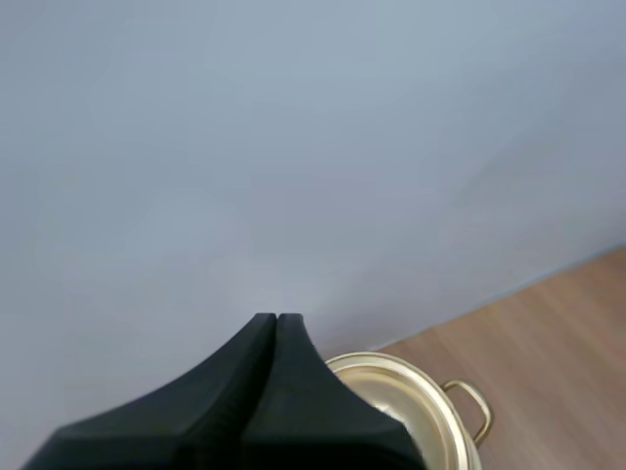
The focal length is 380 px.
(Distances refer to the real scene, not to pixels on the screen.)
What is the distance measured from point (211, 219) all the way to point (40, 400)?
0.688 ft

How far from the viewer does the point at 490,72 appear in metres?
0.232

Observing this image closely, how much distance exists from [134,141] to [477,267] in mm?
377

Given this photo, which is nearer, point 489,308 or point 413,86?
point 413,86

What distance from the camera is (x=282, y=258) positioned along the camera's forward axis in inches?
11.02

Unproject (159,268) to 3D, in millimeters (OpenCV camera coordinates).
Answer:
(-100, 22, 237)

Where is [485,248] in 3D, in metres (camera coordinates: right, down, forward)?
(0.176, 0.015, 0.403)

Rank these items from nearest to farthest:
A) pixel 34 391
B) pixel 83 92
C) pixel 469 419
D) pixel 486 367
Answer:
pixel 83 92
pixel 34 391
pixel 469 419
pixel 486 367

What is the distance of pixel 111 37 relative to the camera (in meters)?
0.139

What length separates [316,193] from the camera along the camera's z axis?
245mm

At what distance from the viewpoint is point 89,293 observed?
8.96 inches

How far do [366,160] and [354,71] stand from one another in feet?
0.204

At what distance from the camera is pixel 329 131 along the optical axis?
214mm

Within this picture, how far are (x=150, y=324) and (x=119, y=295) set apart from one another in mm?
42

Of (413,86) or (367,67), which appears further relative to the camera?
(413,86)

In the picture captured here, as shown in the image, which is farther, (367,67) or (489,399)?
(489,399)

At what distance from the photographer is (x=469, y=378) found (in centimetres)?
45.7

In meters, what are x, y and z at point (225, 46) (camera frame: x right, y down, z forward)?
(-0.039, -0.078, 0.158)

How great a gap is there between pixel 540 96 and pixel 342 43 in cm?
17.1

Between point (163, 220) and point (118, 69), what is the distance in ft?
0.282

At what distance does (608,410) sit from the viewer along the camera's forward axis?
16.93 inches

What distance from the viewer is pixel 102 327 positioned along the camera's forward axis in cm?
25.4

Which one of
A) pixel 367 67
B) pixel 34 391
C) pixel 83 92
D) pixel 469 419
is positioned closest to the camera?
pixel 83 92
